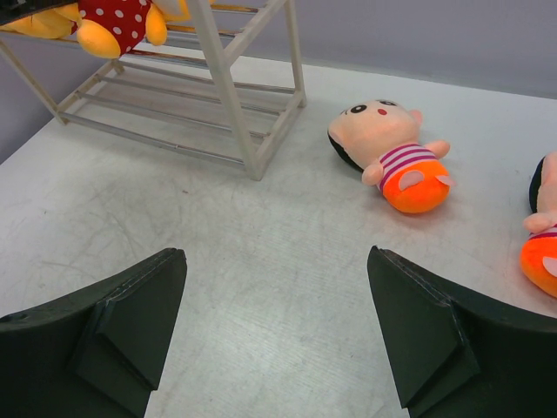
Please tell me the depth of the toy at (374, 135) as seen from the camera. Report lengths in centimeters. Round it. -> 42 centimeters.
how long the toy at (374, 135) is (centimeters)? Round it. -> 16 centimeters.
